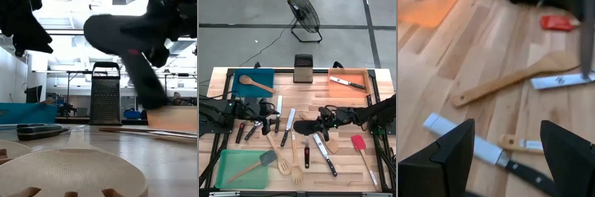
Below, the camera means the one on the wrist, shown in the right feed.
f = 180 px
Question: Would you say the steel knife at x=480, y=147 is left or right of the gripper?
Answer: Left

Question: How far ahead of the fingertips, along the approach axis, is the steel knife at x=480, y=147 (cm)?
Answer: Approximately 13.0 centimeters

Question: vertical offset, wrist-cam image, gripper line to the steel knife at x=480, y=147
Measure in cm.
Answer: 10.3 centimeters down

